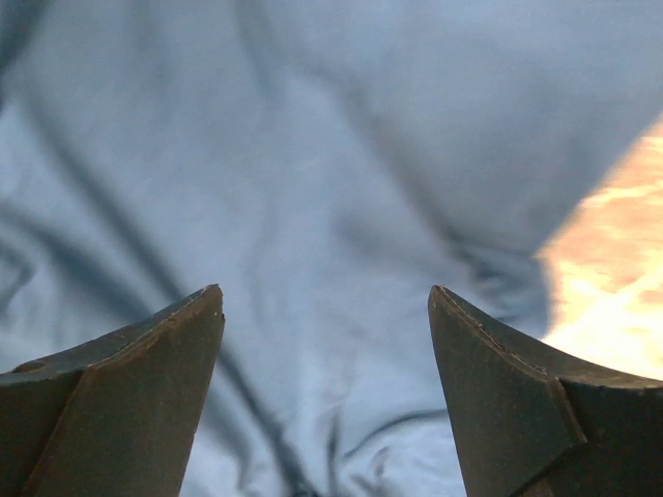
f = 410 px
**How far into the scene is the spot at <154, 444>, counting from the camera? Give it in centimeters. Round it. Just the number.**
10

**What's the camera depth reading for the spot at <237, 443>? Give it in centimeters. Round it. Just the number.**
31

**Looking at this photo, what's the depth of the spot at <96, 249>? Give it in centimeters. Round it. Just the number.**
27

**Distance of the spot at <238, 232> from the lens? Give it in centimeters. Round it. Just the number.**
25

**Please tell me the depth of the spot at <314, 22> as seen from the camera. Give it in centimeters. Round it. Just the number.**
21

